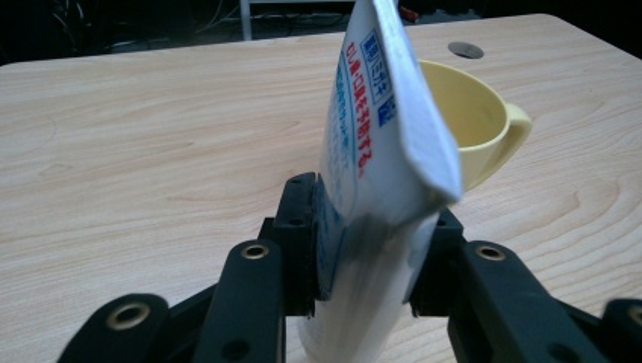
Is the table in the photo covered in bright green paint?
No, it's light wood-coloured.
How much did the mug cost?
Can't tell from the photo.
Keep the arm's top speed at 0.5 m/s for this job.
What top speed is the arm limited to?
0.5 m/s.
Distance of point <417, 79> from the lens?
64 millimeters
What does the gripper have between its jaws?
A white tube with printed text.
